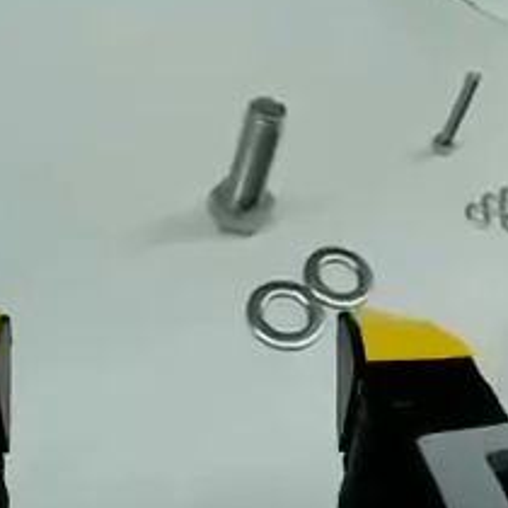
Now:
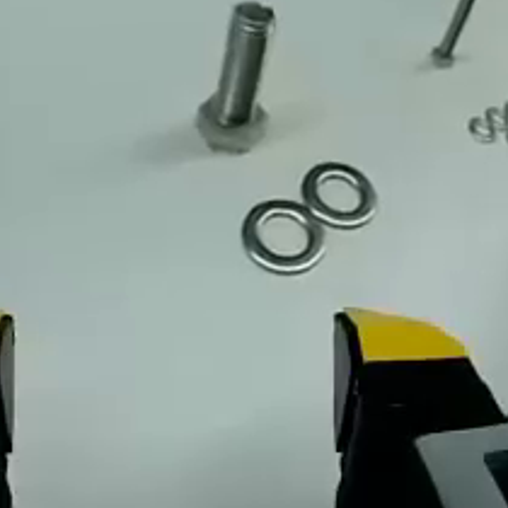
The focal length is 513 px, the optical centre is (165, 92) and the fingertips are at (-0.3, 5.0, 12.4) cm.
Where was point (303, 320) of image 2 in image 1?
[300, 391]
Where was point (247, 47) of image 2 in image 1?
[260, 138]
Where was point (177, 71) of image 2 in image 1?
[188, 157]
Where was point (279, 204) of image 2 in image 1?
[282, 285]
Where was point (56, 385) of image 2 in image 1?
[64, 436]
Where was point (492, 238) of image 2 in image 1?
[482, 318]
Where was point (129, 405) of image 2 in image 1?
[134, 459]
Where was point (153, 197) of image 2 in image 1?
[164, 273]
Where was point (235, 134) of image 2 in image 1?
[244, 217]
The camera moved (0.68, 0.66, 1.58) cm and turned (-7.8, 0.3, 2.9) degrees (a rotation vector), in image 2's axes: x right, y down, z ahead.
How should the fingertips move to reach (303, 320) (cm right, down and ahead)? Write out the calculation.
Match in image 1: (300, 391)
Lens distortion: too large to triangulate
Estimated depth ≈ 17.6 cm
Right of the camera ≈ 5.3 cm
Down from the camera ≈ 8.7 cm
From the fingertips = (right, down, depth) - fingertips = (5.3, 8.7, 17.6) - (-0.3, 5.0, 12.4) = (5.6, 3.7, 5.2) cm
Would the fingertips close on that exact spot? no
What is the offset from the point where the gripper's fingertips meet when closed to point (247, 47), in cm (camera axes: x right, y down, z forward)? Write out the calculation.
Match in image 1: (260, 138)
Lens distortion: too large to triangulate
Estimated depth ≈ 20.7 cm
Right of the camera = (x - centre x) · depth / focal length = (247 - 165) · 20.7 / 513 = 3.3 cm
Down from the camera = (y - centre y) · depth / focal length = (47 - 92) · 20.7 / 513 = -1.8 cm
From the fingertips = (right, down, depth) - fingertips = (3.3, -1.8, 20.7) - (-0.3, 5.0, 12.4) = (3.6, -6.8, 8.3) cm
Would the fingertips close on that exact spot? no
